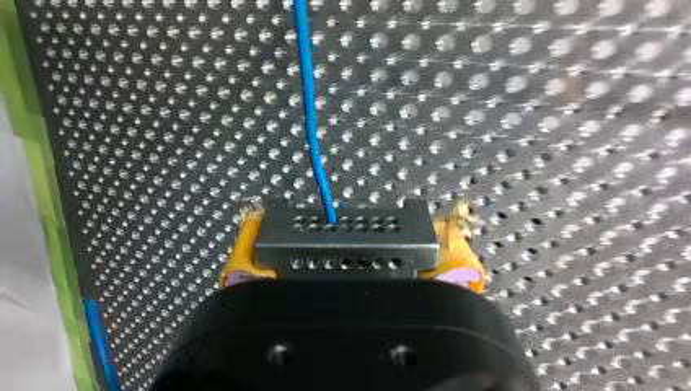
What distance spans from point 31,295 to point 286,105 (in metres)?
0.459

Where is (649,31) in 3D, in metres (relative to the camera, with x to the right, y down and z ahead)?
(0.146, -0.081, 0.233)

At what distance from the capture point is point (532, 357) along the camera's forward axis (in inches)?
12.68

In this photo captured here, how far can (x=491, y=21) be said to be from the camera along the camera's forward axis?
0.262 metres

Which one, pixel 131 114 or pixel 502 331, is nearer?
pixel 502 331

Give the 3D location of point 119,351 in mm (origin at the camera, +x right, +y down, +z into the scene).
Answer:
(-249, 166, 545)

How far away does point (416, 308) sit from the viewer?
3.20 inches

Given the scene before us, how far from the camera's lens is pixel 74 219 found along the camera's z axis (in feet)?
1.612

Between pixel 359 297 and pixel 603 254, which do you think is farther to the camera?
pixel 603 254

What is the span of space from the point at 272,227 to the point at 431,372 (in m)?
0.063

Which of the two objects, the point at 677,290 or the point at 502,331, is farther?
the point at 677,290

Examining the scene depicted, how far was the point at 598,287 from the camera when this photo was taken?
287mm

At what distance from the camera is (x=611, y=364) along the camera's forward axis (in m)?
0.300

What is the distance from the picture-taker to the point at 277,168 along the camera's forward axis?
358mm

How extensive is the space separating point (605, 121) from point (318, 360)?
0.240 metres

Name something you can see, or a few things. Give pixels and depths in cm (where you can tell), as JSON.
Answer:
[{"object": "dark grey connector", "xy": [343, 240], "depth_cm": 11.4}, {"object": "blue cable", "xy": [310, 105]}]

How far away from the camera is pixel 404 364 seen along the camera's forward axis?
7.5 centimetres

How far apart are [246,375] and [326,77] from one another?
267 millimetres
